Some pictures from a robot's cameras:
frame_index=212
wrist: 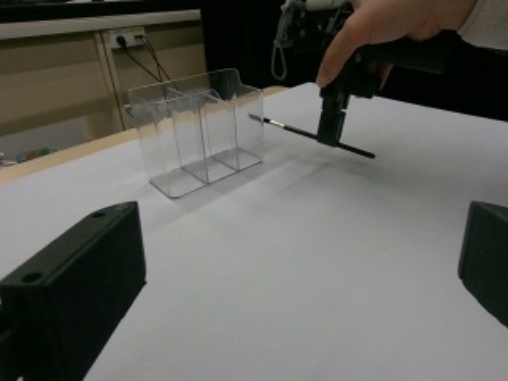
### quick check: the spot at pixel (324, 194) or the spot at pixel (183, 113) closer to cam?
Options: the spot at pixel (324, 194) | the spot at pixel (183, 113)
the spot at pixel (183, 113)

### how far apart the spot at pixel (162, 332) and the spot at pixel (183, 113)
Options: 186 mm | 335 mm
186 mm

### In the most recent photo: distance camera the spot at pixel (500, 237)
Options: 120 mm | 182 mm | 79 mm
79 mm

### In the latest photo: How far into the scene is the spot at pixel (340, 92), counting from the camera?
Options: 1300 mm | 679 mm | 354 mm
354 mm

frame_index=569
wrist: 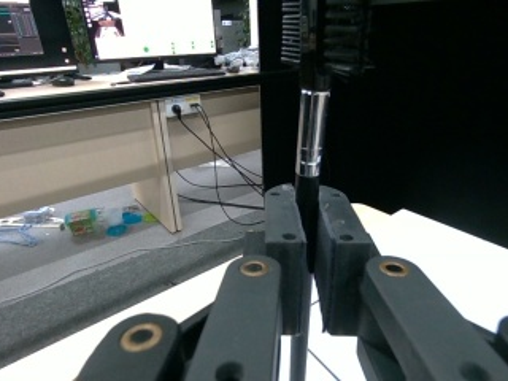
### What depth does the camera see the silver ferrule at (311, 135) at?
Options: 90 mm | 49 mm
90 mm

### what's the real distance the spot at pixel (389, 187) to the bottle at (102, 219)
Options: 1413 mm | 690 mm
1413 mm

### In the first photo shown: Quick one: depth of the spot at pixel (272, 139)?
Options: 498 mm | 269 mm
498 mm

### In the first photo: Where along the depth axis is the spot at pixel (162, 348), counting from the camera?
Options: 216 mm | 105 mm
216 mm

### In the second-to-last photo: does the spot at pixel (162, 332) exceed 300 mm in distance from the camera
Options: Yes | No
No

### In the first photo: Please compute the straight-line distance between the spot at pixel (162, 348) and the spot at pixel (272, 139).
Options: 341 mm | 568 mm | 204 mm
341 mm

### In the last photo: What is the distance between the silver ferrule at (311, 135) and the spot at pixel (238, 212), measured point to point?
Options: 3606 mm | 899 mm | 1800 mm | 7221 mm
1800 mm

